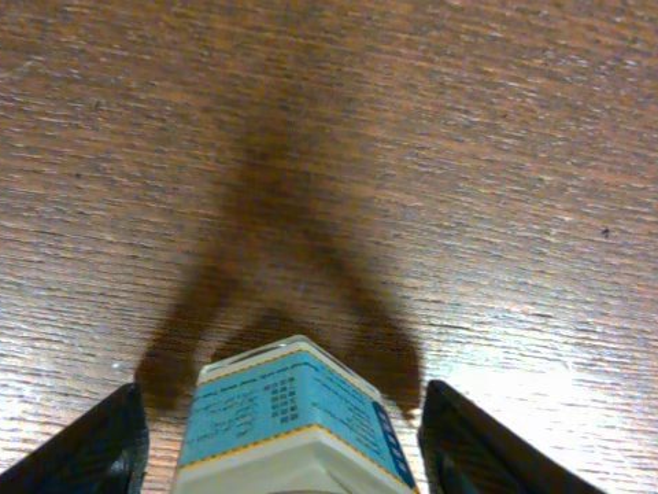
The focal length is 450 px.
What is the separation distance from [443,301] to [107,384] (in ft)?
0.253

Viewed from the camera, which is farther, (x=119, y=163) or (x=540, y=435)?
(x=540, y=435)

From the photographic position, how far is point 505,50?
0.286 feet

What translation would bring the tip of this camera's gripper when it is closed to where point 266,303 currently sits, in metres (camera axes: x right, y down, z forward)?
(-0.004, -0.022, 0.000)

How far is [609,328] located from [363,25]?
86 millimetres

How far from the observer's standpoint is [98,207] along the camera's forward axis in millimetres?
85

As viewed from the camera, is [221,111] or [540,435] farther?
[540,435]

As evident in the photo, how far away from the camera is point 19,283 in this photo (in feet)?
0.285

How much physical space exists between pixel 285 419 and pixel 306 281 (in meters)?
0.033

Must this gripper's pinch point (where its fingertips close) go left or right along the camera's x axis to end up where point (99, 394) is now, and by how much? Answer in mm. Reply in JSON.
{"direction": "left", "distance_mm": 42}

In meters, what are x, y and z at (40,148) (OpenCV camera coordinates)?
(-0.055, -0.019, 0.080)

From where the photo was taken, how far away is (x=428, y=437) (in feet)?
0.310

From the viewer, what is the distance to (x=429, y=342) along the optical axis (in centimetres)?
10.2

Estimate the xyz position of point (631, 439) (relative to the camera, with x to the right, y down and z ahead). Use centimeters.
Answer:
(7.5, 4.8, 11.7)

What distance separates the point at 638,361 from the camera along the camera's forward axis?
0.111 metres

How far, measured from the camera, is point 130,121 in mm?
81

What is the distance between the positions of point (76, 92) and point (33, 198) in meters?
0.023

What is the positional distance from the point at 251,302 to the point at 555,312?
68 mm

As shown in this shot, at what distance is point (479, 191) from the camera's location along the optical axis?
0.094 m

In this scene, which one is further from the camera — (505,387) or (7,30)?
(505,387)

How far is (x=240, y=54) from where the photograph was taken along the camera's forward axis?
0.265 feet

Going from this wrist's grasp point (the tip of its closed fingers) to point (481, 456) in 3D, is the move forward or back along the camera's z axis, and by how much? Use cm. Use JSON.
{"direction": "back", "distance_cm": 2.5}

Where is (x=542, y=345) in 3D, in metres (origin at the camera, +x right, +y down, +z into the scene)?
(0.048, 0.022, 0.106)

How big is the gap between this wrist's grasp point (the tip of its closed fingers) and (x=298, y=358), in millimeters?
16

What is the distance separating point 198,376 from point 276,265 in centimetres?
3.1
